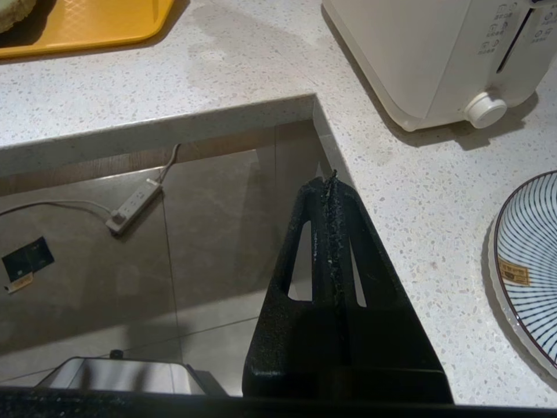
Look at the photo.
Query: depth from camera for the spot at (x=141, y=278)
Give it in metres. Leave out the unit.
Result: 1.17
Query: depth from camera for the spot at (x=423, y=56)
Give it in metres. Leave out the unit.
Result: 0.26
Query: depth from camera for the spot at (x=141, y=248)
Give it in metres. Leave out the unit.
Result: 1.22
